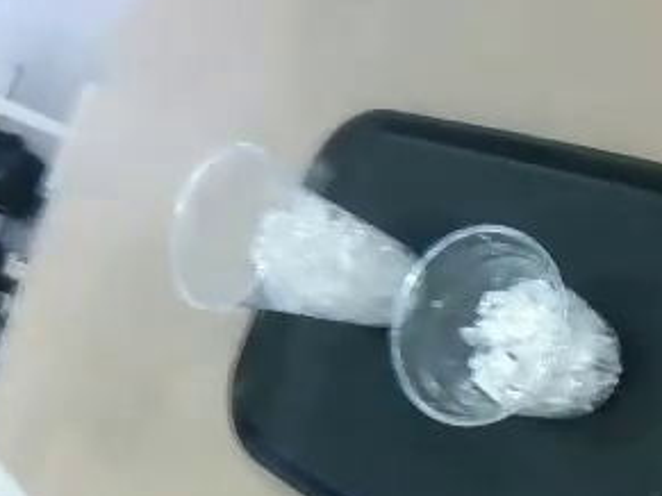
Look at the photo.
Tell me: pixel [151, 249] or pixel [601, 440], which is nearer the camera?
pixel [601, 440]
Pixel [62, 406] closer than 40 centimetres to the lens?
nope
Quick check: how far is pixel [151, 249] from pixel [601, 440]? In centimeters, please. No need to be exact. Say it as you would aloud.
forty-six centimetres
